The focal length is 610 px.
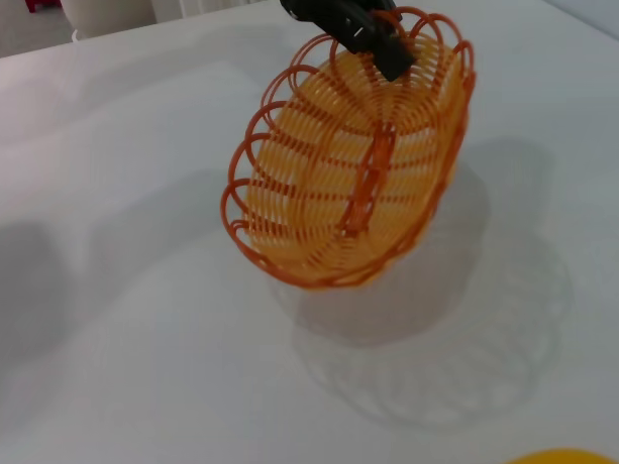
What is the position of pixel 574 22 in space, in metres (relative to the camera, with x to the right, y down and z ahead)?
(0.253, -0.201, 0.590)

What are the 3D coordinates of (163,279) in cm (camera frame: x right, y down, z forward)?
(-8.9, 2.9, 37.4)

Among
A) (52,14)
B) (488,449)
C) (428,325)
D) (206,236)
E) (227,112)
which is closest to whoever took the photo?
(488,449)

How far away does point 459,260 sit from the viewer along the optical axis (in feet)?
1.178

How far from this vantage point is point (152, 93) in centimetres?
57.0

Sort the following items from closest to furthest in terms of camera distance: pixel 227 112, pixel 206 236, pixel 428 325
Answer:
1. pixel 428 325
2. pixel 206 236
3. pixel 227 112

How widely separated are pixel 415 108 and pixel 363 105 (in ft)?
0.113

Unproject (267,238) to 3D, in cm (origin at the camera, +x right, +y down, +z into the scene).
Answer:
(-2.4, 0.4, 34.8)

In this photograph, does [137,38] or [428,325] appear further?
[137,38]

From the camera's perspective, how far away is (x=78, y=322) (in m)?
0.356

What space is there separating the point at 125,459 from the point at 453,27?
18.36 inches

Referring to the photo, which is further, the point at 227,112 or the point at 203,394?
the point at 227,112

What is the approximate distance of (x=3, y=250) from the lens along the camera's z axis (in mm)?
415

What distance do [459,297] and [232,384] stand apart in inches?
5.18

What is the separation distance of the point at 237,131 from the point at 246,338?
0.727 feet

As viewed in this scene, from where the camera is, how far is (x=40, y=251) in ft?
1.342

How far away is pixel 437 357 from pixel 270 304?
0.098m

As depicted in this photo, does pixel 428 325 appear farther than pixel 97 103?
No

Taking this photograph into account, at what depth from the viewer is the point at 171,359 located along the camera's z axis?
1.070 feet

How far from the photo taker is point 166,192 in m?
0.446

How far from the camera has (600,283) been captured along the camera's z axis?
0.334 meters

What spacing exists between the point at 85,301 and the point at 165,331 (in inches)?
2.41

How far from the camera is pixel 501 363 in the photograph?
0.989 feet
